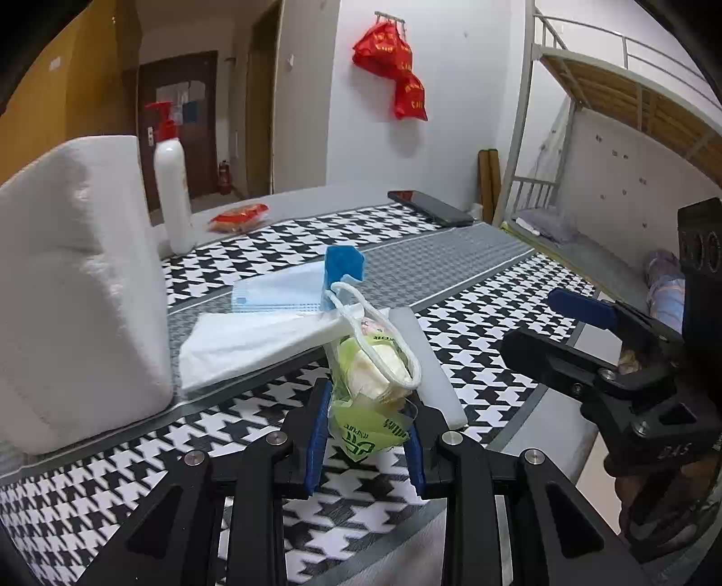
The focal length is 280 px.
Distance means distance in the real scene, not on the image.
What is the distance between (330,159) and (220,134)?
2680 mm

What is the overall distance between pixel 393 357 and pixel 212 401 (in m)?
0.12

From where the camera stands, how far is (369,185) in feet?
1.84

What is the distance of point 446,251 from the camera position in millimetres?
338

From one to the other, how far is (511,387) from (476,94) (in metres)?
2.20

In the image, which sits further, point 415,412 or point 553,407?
point 553,407

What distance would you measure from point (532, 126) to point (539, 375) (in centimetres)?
243.8

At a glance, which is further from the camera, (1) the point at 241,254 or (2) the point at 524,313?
(1) the point at 241,254

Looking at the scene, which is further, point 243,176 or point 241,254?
point 243,176

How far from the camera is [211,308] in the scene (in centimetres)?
22.1

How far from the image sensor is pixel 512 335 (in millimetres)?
104

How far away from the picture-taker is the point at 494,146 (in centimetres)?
186.8

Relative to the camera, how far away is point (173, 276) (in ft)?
0.84

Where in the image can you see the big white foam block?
[76, 288]

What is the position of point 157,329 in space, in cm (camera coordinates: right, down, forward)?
(-14.2, 1.1, 15.4)

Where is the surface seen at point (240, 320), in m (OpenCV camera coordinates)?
(-0.076, 0.004, 0.160)

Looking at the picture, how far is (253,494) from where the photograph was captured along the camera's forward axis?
0.05 m

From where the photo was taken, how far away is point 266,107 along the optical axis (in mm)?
1966
